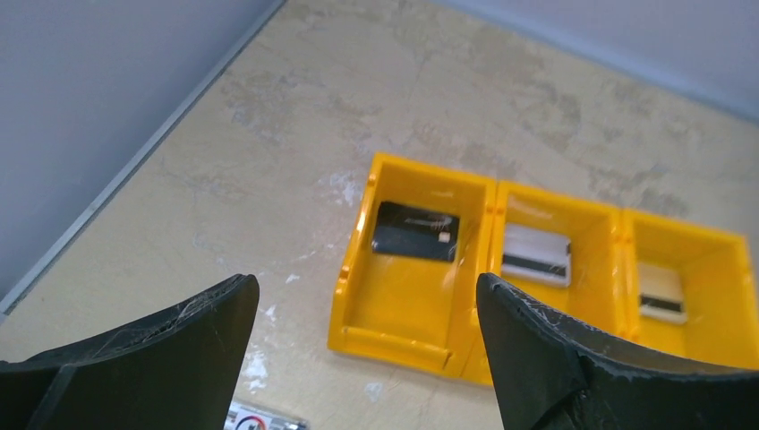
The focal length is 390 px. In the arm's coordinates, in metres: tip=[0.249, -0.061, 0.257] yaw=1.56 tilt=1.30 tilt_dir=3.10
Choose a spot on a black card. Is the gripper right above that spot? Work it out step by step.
Black card: at (414, 232)
Where the gripper would land: (350, 360)
Error right in the picture ≈ 0.064 m
Error up in the picture ≈ 0.130 m
Picture right, in the arm's axes = (cos(yaw), sin(yaw)) = (cos(1.56), sin(1.56)) = (0.011, 1.000)
Picture up, in the arm's axes = (-sin(yaw), cos(yaw)) = (-1.000, 0.011)
Move = error right · picture right + error up · picture up = 0.064 · (0.011, 1.000) + 0.130 · (-1.000, 0.011) = (-0.129, 0.065) m
Target = tip + move = (0.249, -0.061) + (-0.129, 0.065) = (0.120, 0.004) m
Length of the move = √((-0.129)² + 0.065²) = 0.144 m
Lined up (within 0.02 m)? 0.144 ≥ 0.02, so no
